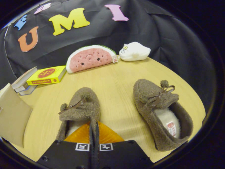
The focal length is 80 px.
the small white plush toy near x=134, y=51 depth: 41.1 centimeters
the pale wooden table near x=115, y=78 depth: 33.8 centimeters
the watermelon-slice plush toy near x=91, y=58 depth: 40.8 centimeters
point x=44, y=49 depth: 48.6 centimeters
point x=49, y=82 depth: 35.5 centimeters
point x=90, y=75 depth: 39.1 centimeters
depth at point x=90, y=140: 7.3 centimeters
